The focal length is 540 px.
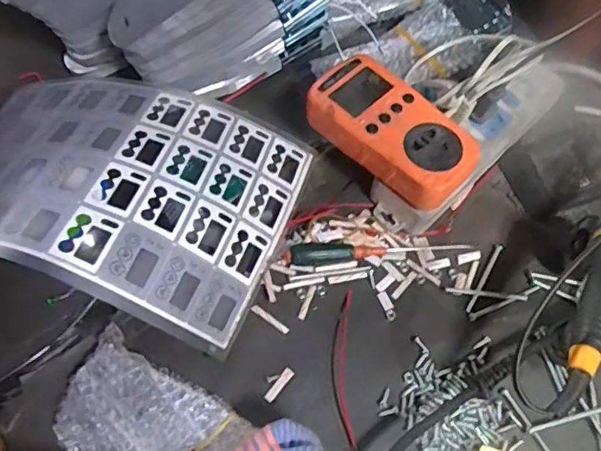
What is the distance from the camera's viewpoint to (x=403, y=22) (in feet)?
1.656

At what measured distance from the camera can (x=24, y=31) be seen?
52.5 centimetres

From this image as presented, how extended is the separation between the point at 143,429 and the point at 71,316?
0.105 metres

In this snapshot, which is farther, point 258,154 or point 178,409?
point 258,154

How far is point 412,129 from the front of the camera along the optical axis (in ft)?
1.277

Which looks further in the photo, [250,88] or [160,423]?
[250,88]

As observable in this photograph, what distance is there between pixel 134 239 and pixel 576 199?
348 mm

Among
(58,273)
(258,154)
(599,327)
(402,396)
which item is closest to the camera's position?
(599,327)

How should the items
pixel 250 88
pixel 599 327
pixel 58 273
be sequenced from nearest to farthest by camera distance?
pixel 599 327, pixel 58 273, pixel 250 88

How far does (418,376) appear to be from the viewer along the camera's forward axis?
37.5 centimetres

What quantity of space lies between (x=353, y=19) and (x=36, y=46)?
304 mm

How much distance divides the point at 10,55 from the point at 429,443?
1.710 ft

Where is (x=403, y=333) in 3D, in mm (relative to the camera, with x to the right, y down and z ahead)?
(75, 79, 390)

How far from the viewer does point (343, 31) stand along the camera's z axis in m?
0.512

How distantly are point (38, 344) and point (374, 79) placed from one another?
0.310 m

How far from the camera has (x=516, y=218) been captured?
1.420 ft

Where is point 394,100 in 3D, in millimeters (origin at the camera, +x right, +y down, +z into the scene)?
(70, -93, 400)

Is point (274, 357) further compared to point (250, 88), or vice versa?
point (250, 88)

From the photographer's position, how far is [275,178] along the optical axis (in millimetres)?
424

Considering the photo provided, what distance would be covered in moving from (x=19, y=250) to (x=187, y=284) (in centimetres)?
10.0

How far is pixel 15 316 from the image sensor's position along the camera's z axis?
406mm

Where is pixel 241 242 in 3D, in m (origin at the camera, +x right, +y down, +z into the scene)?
(-0.042, 0.012, 0.393)

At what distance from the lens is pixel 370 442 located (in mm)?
359
